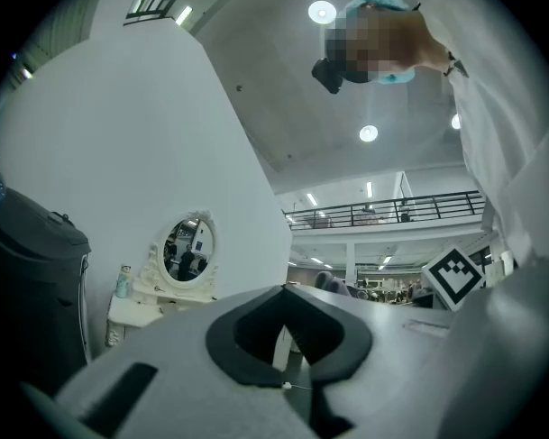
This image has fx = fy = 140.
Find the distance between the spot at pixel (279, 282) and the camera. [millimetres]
Its depth is about 2228mm.
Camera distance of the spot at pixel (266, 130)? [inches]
It's about 167.7in away.
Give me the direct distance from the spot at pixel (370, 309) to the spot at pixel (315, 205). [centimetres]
Around 628.5cm.
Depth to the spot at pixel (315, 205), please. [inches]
Roughly 237.4in.
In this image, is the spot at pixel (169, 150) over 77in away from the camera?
nope
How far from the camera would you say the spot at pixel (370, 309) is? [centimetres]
Roughly 6.0cm.
